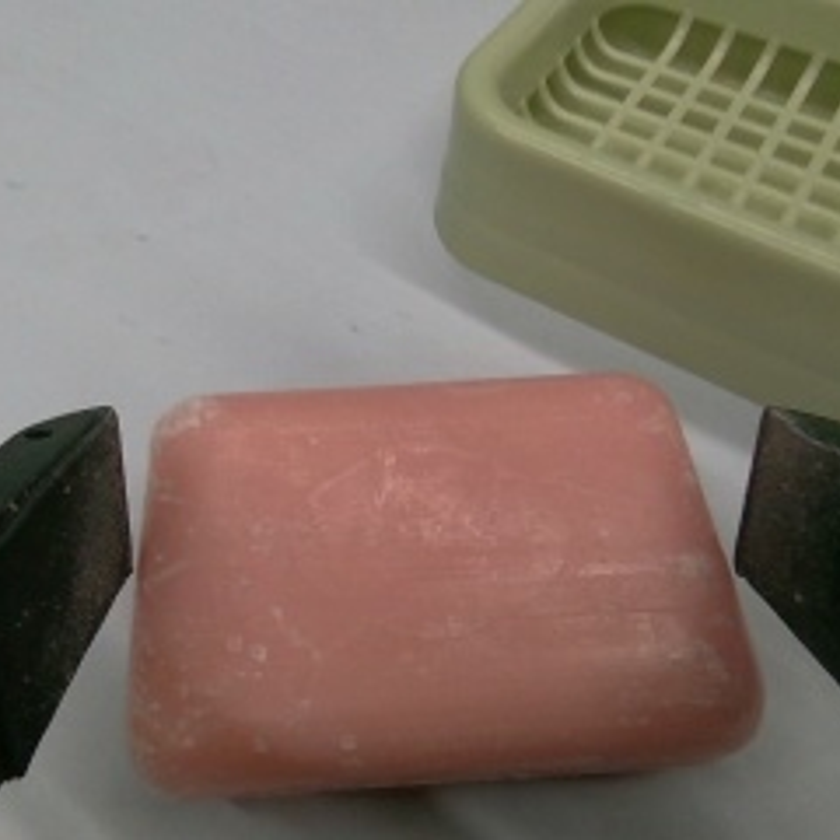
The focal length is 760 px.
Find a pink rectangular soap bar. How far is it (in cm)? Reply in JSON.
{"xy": [435, 610], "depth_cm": 8.5}
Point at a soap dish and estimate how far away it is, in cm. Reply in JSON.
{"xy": [785, 183], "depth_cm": 15.0}
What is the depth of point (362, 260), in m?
0.16
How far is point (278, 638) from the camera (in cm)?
9.1
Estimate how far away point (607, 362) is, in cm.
14.6
